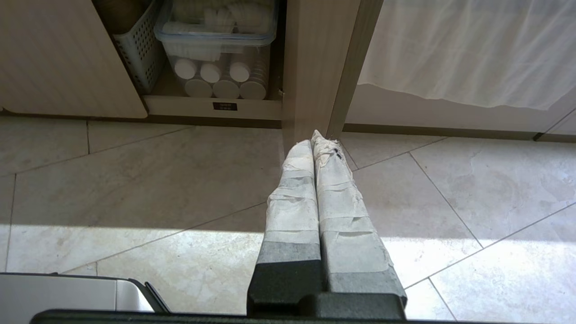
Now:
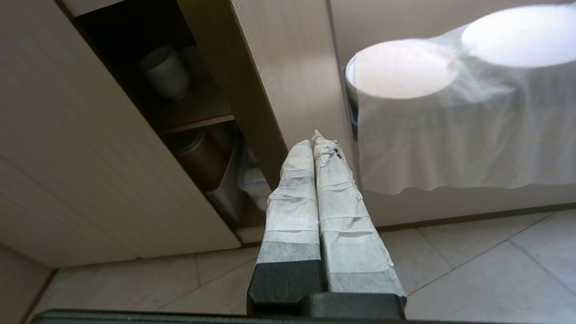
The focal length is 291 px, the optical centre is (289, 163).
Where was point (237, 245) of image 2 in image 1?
[144, 115]
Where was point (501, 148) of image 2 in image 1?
[432, 50]
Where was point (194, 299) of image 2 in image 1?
[80, 165]
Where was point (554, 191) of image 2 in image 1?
[455, 114]
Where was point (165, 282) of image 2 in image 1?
[43, 144]
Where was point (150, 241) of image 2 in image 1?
[23, 87]
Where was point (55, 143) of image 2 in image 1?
out of view
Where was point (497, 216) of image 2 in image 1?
[404, 132]
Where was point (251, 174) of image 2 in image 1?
[171, 26]
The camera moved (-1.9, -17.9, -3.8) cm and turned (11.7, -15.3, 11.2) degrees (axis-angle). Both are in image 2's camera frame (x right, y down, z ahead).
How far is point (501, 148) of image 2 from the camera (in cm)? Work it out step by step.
Match in image 1: (432, 50)
Lens distortion: small
Corrected for the turn = (432, 50) rotated by (-11.7, 15.3, -11.2) degrees = (506, 65)
Parallax in y = 65 - 148 = -83 px
Pixels from centre = 65 - 163 = -98 px
Depth = (focal length * move down - pixels from centre * move ahead) / parallax = (291 * (-17.9) - (-98) * (-3.8)) / (-83) = (-5208.9 - 372.4) / (-83) = -5581.3 / (-83) = 67.2 cm
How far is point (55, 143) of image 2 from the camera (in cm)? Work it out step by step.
Match in image 1: out of view, so can't triangulate
Estimated depth ≈ 68.8 cm
